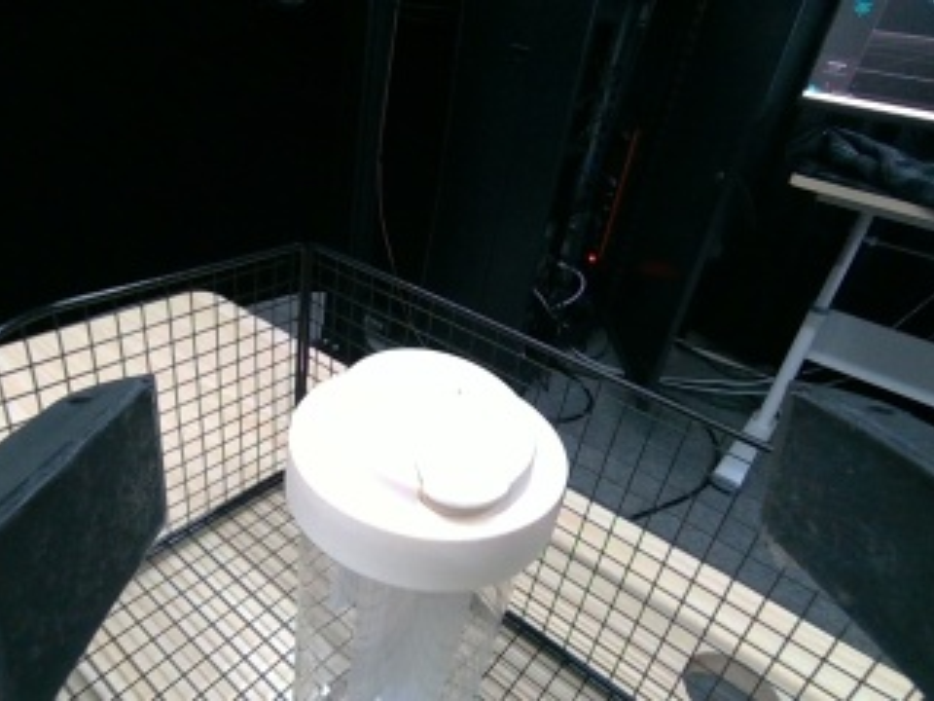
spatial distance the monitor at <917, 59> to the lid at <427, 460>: 1741 mm.
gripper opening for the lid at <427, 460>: 79 mm.
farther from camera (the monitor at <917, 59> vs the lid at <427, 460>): The monitor.
